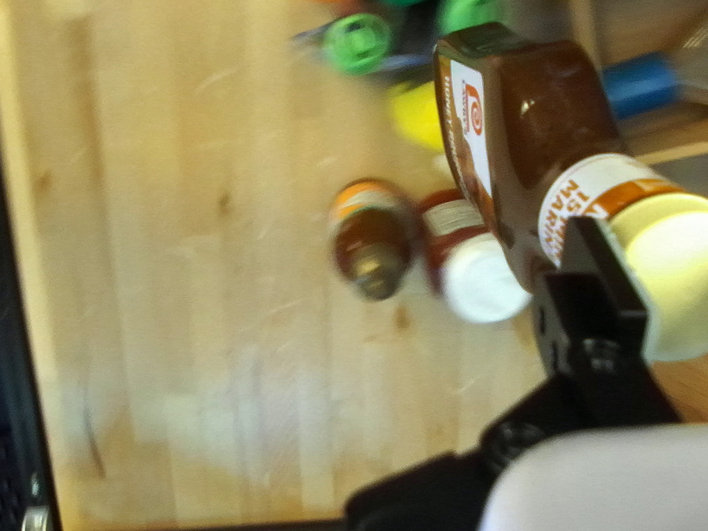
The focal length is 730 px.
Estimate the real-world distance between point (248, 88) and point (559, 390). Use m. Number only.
0.475

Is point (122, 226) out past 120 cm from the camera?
No

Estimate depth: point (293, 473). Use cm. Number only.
65.9

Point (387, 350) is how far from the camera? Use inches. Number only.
24.5

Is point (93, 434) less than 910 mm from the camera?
Yes

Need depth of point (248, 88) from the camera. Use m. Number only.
0.549

